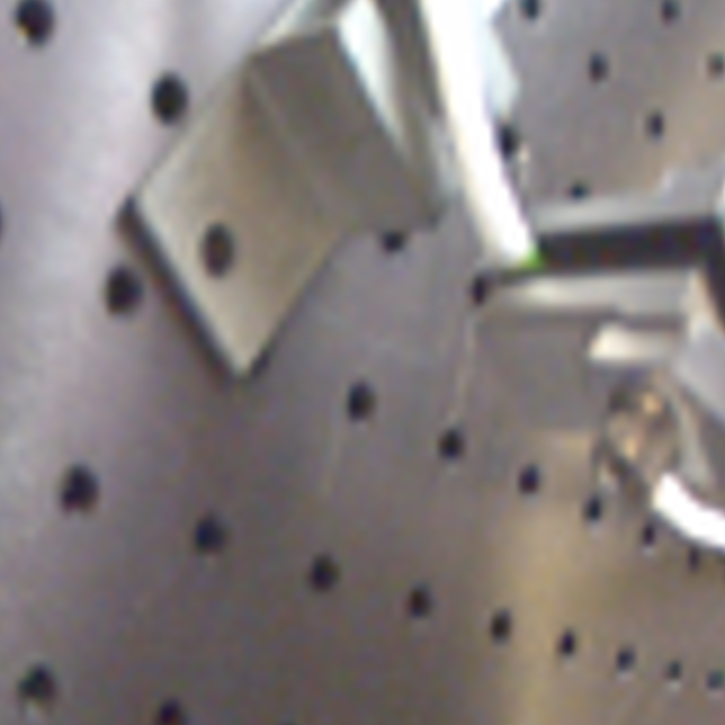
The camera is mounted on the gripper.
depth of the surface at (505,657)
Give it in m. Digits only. 0.205
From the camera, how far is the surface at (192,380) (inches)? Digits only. 6.1
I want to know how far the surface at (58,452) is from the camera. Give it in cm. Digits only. 14.0
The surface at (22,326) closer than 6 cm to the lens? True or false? false
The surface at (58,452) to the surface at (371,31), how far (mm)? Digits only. 68
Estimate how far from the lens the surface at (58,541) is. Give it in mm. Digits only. 141
